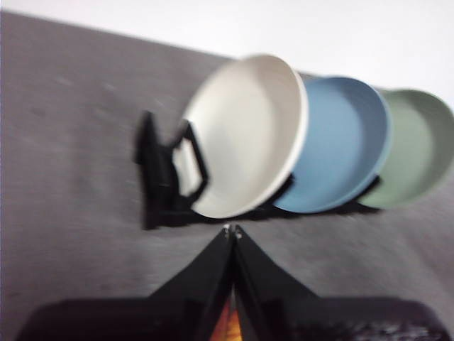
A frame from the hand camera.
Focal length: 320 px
The distance from the fingertips to the yellow plate at (245,135) is 28 cm.
